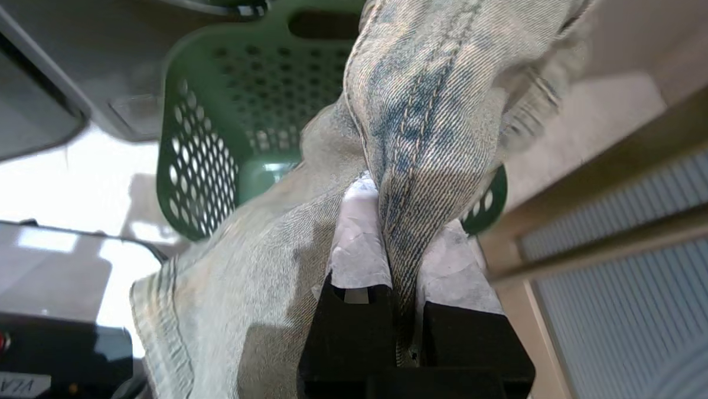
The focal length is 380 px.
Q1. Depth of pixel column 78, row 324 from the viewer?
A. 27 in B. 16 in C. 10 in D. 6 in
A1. B. 16 in

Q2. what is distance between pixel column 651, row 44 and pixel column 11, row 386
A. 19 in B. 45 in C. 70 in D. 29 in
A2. B. 45 in

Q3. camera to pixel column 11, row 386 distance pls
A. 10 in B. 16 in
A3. B. 16 in

